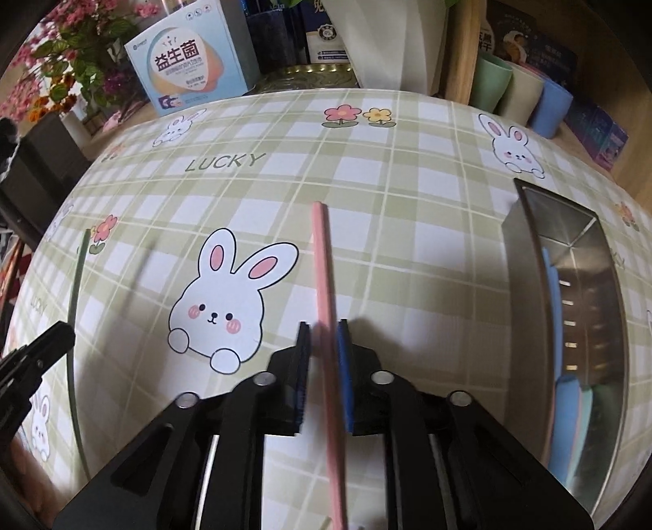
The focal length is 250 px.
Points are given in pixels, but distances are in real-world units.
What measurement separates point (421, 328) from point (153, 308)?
0.577 ft

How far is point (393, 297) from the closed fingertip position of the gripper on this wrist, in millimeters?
45

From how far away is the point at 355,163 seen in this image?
0.637ft

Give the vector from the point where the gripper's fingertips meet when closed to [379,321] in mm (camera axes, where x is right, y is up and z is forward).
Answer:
(30, 9, 2)

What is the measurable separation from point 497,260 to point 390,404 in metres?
0.131

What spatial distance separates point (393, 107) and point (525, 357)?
27.0cm

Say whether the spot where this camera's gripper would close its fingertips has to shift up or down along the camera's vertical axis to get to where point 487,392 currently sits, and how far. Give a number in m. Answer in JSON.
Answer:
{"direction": "down", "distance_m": 0.029}

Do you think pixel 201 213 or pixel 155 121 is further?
pixel 155 121

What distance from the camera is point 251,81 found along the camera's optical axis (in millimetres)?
370

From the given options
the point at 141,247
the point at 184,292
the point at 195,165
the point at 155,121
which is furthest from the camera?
the point at 155,121

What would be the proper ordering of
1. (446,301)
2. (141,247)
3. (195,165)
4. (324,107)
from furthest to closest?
1. (324,107)
2. (195,165)
3. (141,247)
4. (446,301)

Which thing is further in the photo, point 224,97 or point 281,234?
point 224,97

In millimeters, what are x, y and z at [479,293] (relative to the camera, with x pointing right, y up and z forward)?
(95, -14, 130)

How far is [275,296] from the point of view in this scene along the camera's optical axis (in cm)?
14.5

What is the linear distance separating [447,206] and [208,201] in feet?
0.627

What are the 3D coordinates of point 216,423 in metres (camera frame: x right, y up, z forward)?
(-0.032, -0.046, 0.061)

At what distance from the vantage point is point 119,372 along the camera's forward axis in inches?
5.04

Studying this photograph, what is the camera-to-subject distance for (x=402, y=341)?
124mm

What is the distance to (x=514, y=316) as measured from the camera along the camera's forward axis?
0.384 ft

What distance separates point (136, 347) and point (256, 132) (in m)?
0.238

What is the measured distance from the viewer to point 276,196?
0.604ft

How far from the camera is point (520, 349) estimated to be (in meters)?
0.100

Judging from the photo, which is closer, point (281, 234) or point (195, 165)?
point (281, 234)

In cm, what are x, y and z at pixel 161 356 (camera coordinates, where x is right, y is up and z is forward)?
(-10.3, -5.6, 13.2)

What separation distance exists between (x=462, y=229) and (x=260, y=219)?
14.3cm

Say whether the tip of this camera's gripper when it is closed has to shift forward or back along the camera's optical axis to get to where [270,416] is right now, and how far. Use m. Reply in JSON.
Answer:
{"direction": "back", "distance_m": 0.065}

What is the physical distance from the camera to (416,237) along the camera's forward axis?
153mm
